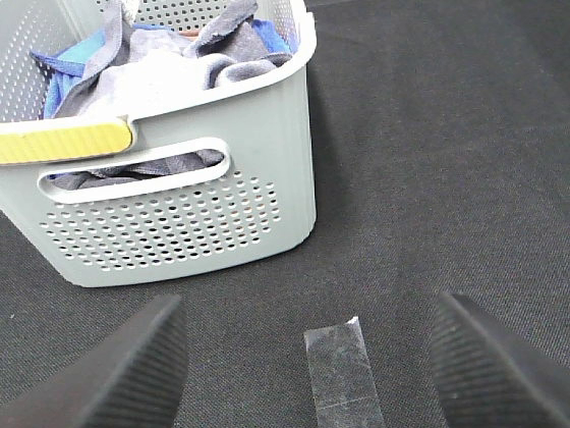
Taking max over x of the image's centre point and the basket at pixel 188,231, which would be picked, the centre or the object? Answer: the centre
If the basket at pixel 188,231 were pushed sideways toward the image's nearest edge, would it go left or right? Answer: left
